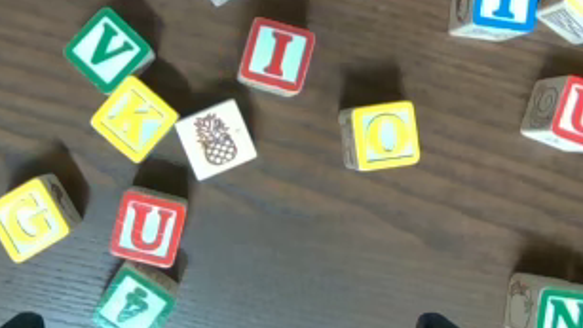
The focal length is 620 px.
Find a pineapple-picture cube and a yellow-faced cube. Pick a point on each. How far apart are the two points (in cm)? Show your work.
Pineapple-picture cube: pixel (215, 139), depth ≈ 28.6 cm
Yellow-faced cube: pixel (135, 118), depth ≈ 28.5 cm
Gap in the image plane ≈ 3.8 cm
Depth gap = 28.6 − 28.5 = 0.1 cm
Total distance = √(gap in the image plane² + depth gap²) = √(3.8² + 0.1²) = 3.8 cm
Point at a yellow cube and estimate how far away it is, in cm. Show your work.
Location: (31, 215)
Edges: (16, 188), (50, 245)
Span in pixels = √((50 − 16)² + (245 − 188)²) = 66 px
Physical span ≈ 3.1 cm
Depth = focal length × physical span ÷ span in pixels = 620 × 3.1 ÷ 66 = 29.1 cm
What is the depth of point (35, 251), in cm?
28.3
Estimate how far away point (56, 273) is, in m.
0.314
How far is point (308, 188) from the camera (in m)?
0.318
